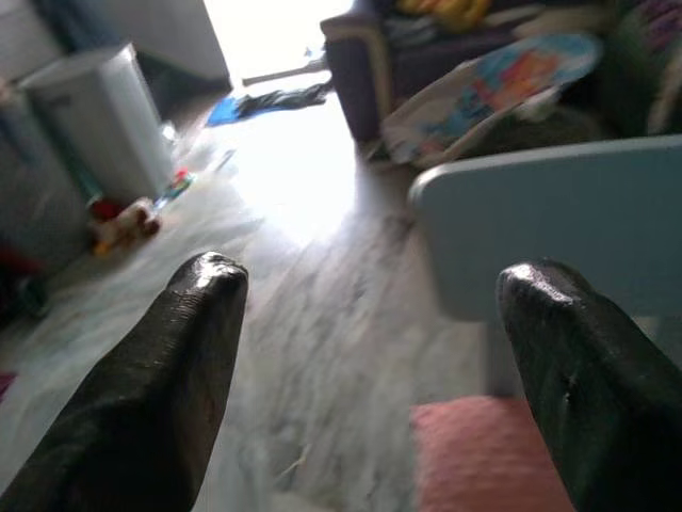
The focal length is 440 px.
From where the picture was taken, the spot at pixel (330, 412) is about 94.4 cm away.
The image puts the spot at pixel (311, 470) at a depth of 86.3 cm.
The spot at pixel (227, 351) and the spot at pixel (330, 412) are 91.5 cm apart.
